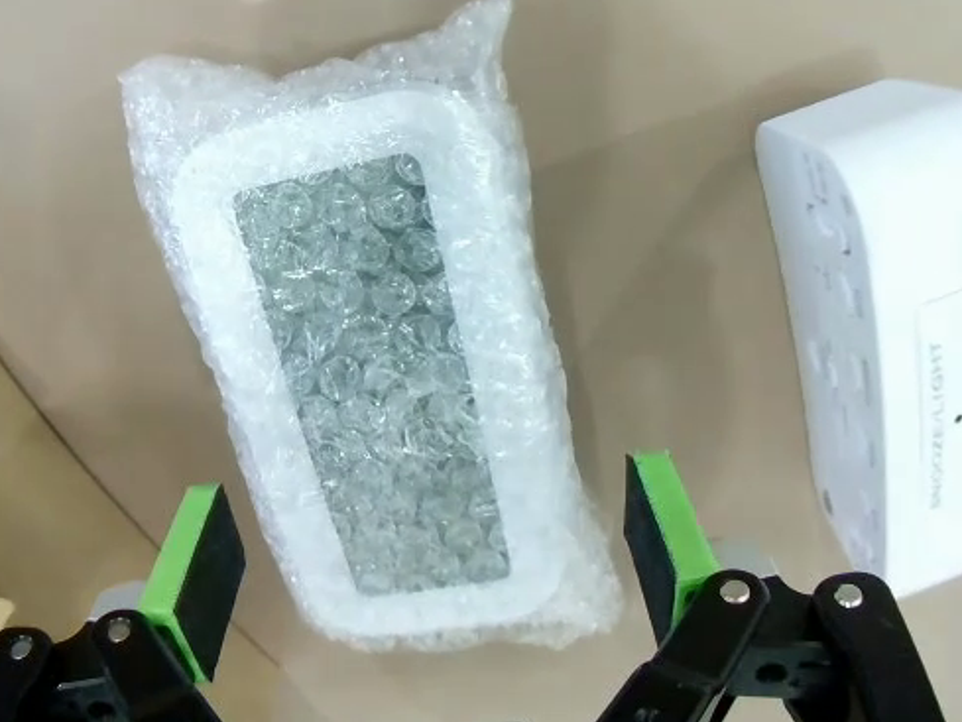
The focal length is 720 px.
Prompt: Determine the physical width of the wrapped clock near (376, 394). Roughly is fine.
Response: ~7 centimetres

